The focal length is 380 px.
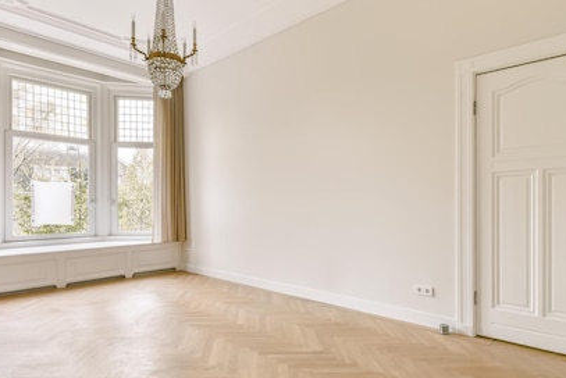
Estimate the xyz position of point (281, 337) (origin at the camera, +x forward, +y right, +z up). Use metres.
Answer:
(3.03, -0.02, -1.22)

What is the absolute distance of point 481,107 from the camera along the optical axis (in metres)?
3.18

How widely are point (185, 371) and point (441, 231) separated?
2.35 m

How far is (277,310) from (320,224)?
1.05 meters

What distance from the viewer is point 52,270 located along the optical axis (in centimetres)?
468

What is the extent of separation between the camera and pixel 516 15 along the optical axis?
3024 millimetres

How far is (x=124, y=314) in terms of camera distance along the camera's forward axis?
357 centimetres

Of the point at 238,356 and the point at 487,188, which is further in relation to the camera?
the point at 487,188

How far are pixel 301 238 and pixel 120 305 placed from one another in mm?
2124

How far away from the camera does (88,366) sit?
238 cm

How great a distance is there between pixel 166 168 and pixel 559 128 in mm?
4783

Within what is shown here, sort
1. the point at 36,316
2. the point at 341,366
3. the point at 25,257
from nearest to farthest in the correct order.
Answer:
the point at 341,366, the point at 36,316, the point at 25,257

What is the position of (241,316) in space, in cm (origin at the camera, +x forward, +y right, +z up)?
(358, -41, -124)

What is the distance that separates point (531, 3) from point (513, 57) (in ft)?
1.24

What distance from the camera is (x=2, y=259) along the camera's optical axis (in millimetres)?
4243

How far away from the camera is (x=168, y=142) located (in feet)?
19.1

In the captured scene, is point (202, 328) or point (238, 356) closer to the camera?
point (238, 356)

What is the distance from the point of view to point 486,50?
10.4 ft

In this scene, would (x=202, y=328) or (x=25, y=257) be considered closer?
(x=202, y=328)

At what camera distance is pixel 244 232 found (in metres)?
5.06

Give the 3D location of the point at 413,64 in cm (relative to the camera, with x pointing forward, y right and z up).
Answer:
(354, 116, 110)

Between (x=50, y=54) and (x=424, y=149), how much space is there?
4.81 meters

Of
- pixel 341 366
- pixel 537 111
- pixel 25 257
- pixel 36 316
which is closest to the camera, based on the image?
pixel 341 366
